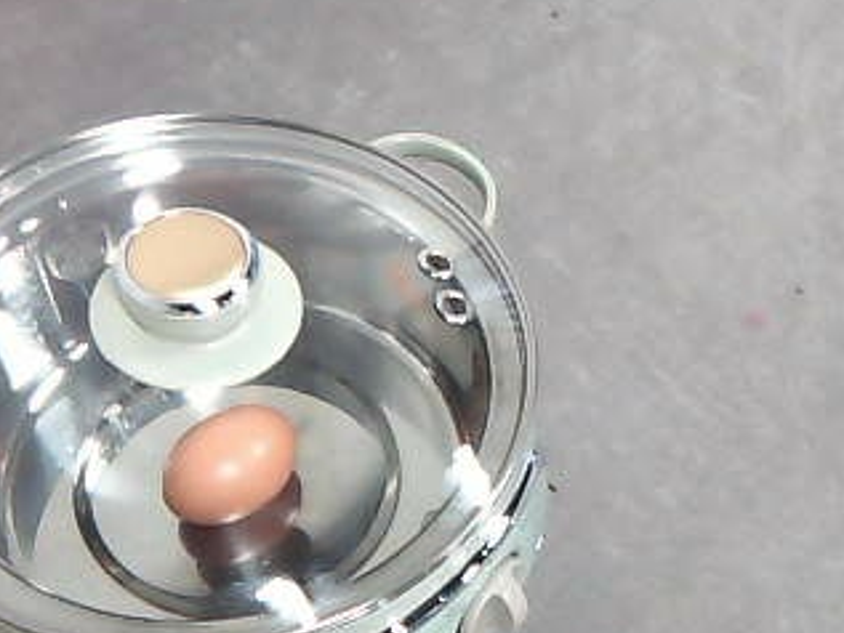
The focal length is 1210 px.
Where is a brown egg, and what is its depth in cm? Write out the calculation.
Position in the image: (230, 464)
Edges: (179, 516), (280, 415)
Size in the image = √((280 − 179)² + (516 − 415)²) = 143 px
True size ≈ 5.8 cm
Distance = focal length × true size / size in the image = 1210 × 5.8 / 143 = 49.1 cm
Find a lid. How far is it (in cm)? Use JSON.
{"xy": [163, 275], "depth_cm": 39.4}
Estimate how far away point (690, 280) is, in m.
0.671
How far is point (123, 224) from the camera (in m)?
0.501
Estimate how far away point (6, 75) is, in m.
0.682
